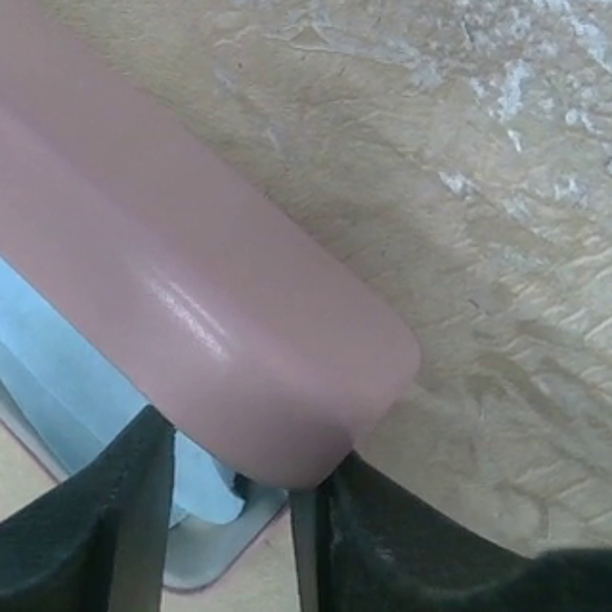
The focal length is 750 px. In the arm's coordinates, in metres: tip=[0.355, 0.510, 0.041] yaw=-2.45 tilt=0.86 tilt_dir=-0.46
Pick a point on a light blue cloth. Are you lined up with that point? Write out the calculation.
Light blue cloth: at (71, 393)
Going straight down, the gripper lands at: (271, 404)
Gap right in the picture ≈ -0.044 m
Gap up in the picture ≈ 0.002 m
Picture right, in the arm's axes = (cos(yaw), sin(yaw)) = (cos(-2.45), sin(-2.45)) = (-0.770, -0.638)
Picture up, in the arm's axes = (-sin(yaw), cos(yaw)) = (0.638, -0.770)
Move = gap right × picture right + gap up × picture up = -0.044 × (-0.770, -0.638) + 0.002 × (0.638, -0.770) = (0.035, 0.027) m
Goal = tip + move = (0.355, 0.510) + (0.035, 0.027) = (0.390, 0.537) m
Distance to move = √(0.035² + 0.027²) = 0.044 m
Lined up (within 0.02 m)? 0.044 ≥ 0.02, so no
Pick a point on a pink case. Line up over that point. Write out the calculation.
Pink case: at (270, 354)
Going straight down, the gripper lands at: (271, 404)
Gap right in the picture ≈ 0.024 m
Gap up in the picture ≈ 0.020 m
Picture right, in the arm's axes = (cos(yaw), sin(yaw)) = (cos(-2.45), sin(-2.45)) = (-0.770, -0.638)
Picture up, in the arm's axes = (-sin(yaw), cos(yaw)) = (0.638, -0.770)
Move = gap right × picture right + gap up × picture up = 0.024 × (-0.770, -0.638) + 0.020 × (0.638, -0.770) = (-0.006, -0.031) m
Goal = tip + move = (0.355, 0.510) + (-0.006, -0.031) = (0.349, 0.479) m
Distance to move = √((-0.006)² + (-0.031)²) = 0.032 m
Lined up before moving (within 0.02 m)? 0.032 ≥ 0.02, so no
